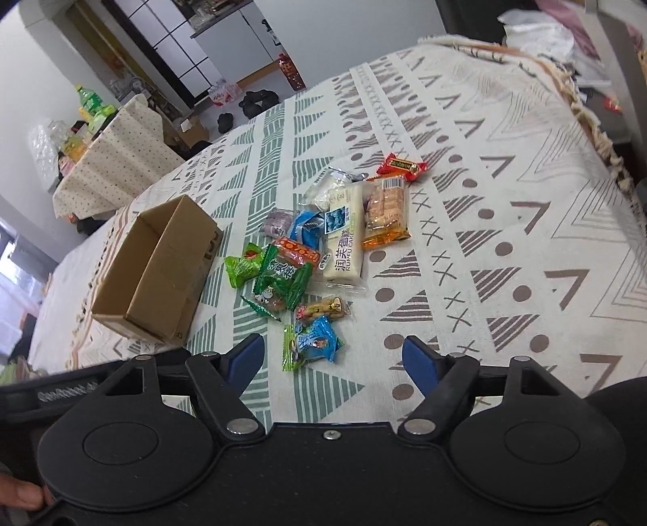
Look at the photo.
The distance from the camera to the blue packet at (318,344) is 25.9 cm.
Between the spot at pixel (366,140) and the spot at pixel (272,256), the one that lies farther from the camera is the spot at pixel (366,140).
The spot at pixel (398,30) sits 116.5 cm from the camera.
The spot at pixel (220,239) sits 43.8 cm from the camera.
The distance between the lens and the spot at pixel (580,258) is 19.5 cm.
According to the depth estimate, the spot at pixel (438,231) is 28.2 cm from the camera.
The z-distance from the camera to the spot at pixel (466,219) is 27.4 cm.
